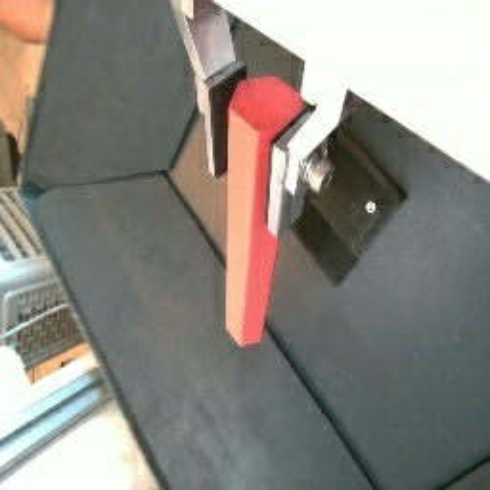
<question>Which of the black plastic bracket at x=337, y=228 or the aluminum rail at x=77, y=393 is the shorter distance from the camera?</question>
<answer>The black plastic bracket</answer>
